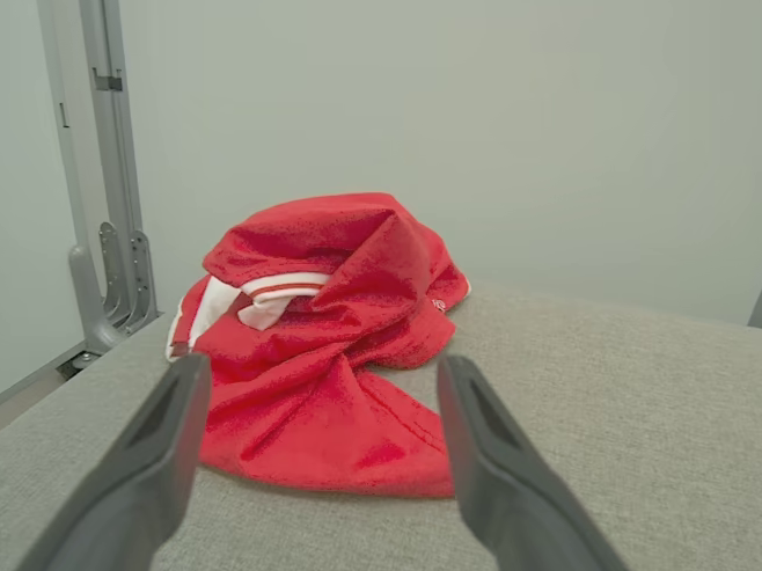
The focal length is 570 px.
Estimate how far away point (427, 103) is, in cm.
75.9
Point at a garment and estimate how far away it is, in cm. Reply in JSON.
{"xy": [330, 288], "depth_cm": 34.8}
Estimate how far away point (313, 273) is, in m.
0.35
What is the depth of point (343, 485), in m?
0.27
